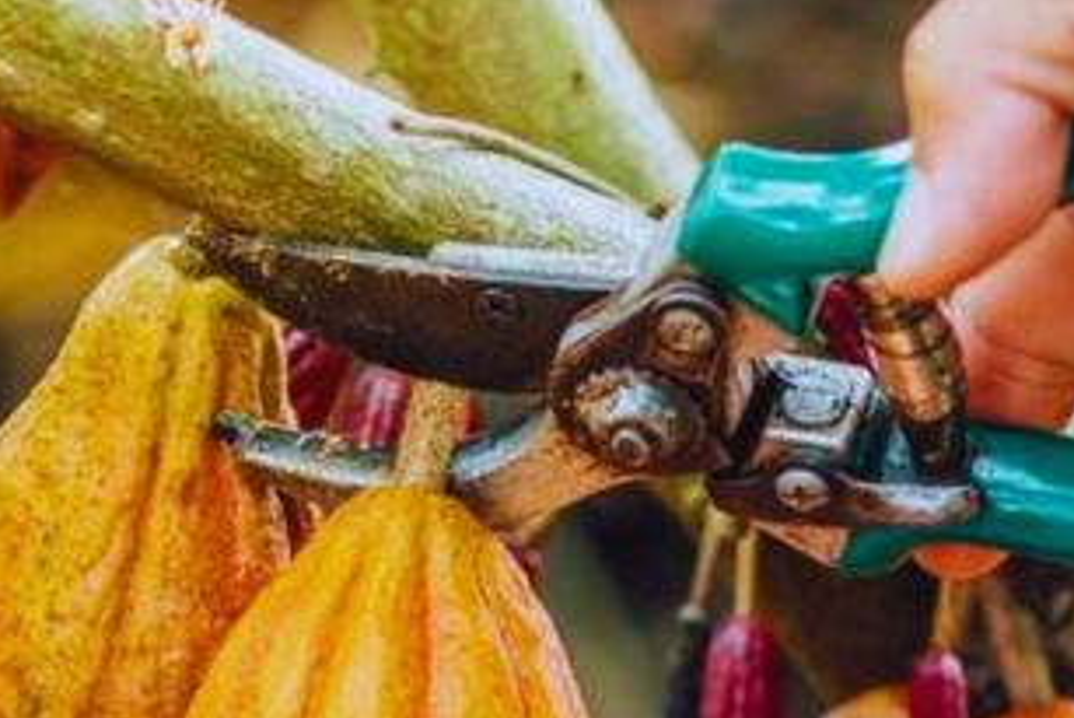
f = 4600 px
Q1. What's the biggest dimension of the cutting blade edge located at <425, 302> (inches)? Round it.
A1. 2 inches

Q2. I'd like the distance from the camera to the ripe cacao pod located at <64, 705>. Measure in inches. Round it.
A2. 25 inches

